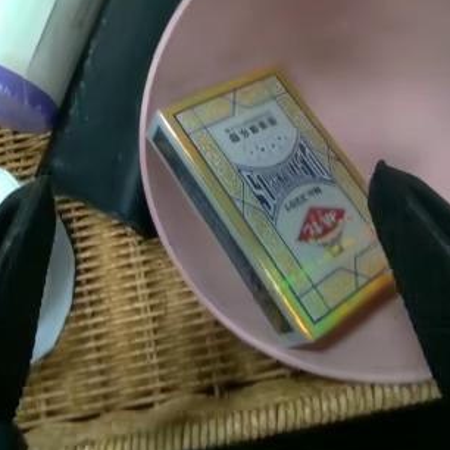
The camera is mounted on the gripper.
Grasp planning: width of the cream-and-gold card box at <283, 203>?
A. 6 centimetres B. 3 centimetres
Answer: A
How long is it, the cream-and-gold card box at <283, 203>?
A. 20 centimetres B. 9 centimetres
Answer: B
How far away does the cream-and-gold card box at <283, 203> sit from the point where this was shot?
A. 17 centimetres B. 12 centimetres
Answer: A
